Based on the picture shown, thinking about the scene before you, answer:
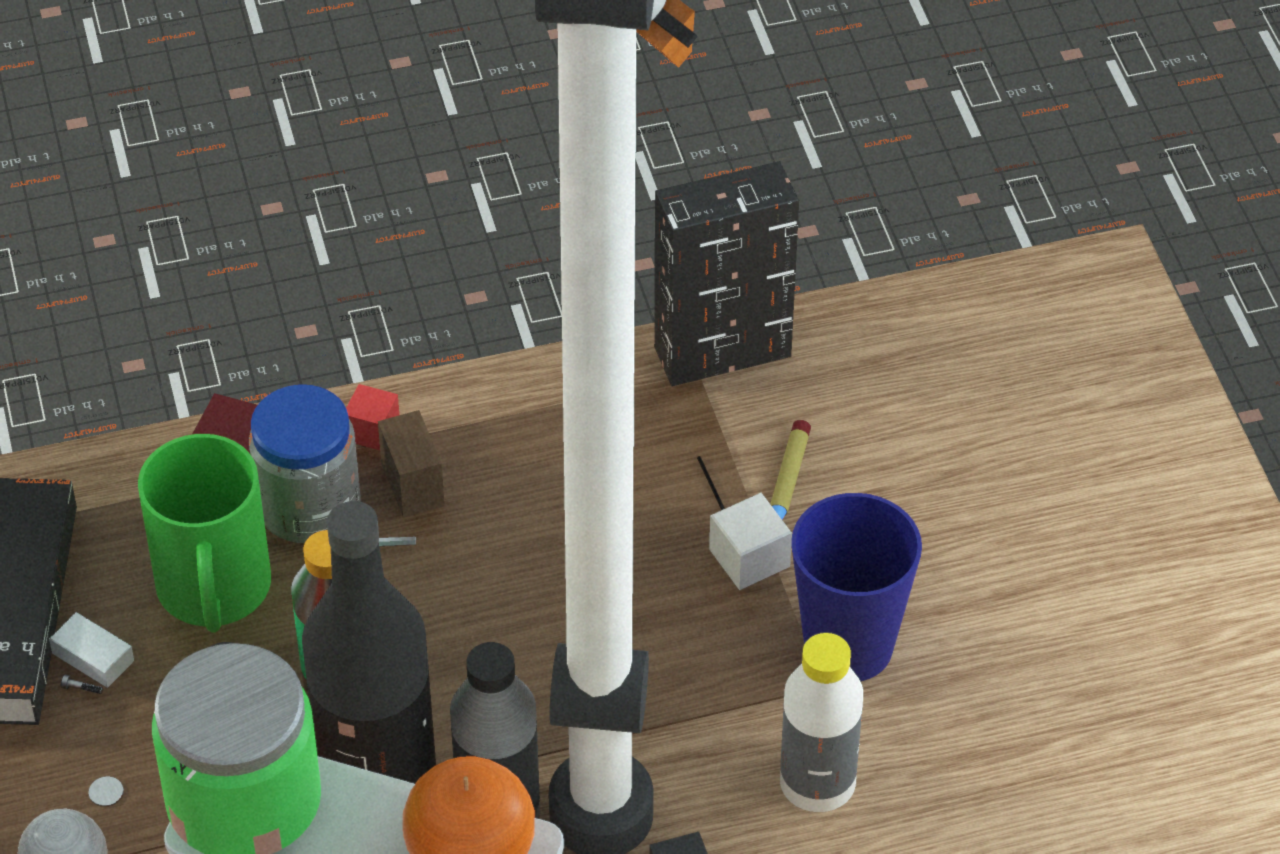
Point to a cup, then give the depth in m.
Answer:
[859,564], 2.376 m

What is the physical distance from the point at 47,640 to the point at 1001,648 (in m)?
0.65

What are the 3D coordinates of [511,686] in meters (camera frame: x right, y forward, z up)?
(-0.080, 2.197, -0.162)

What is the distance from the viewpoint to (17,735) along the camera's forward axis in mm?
2348

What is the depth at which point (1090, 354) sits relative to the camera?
8.416 ft

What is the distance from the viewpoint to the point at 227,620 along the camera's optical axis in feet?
7.89

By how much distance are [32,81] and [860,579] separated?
5.774ft

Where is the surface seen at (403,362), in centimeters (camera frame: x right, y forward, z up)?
(-24.2, 361.0, 6.6)

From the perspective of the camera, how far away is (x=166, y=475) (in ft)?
7.82

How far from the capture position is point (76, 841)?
223.2 centimetres

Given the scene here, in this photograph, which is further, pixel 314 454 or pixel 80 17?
pixel 80 17

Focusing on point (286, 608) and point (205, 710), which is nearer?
point (205, 710)

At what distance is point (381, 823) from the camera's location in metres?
2.00

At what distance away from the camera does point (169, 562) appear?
7.743 feet

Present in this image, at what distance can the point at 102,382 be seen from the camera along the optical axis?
11.787 feet

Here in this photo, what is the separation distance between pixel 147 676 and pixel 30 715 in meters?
0.08

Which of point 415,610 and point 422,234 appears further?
point 422,234

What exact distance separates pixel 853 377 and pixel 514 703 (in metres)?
0.47
